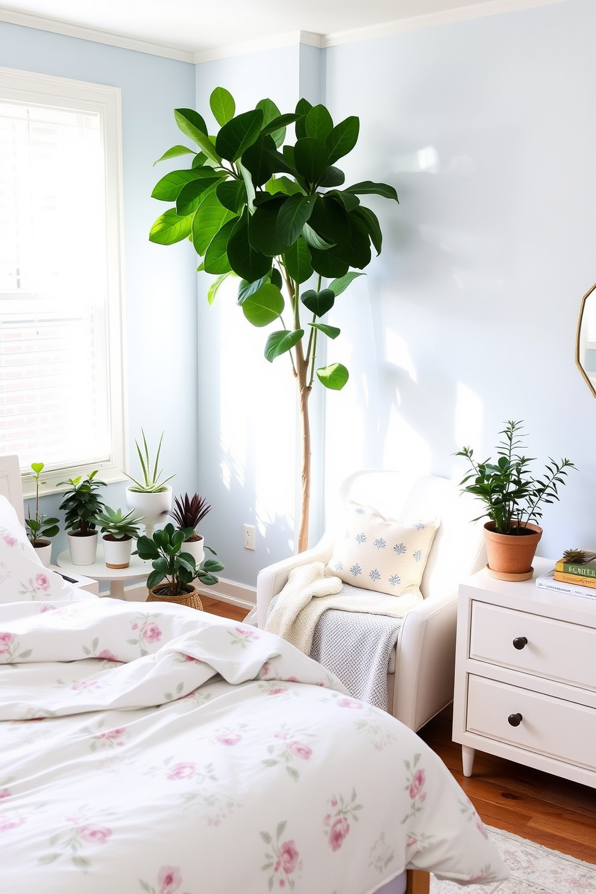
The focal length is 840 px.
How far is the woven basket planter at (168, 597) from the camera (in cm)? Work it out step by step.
Opposite edges: (148, 592), (201, 601)
Physical size ~ 21.5 cm
Size in the image = sqrt((201 - 148)**2 + (601 - 592)**2) = 54 px
Depth = focal length * physical size / size in the image = 840 * 21.5 / 54 = 334.4 cm
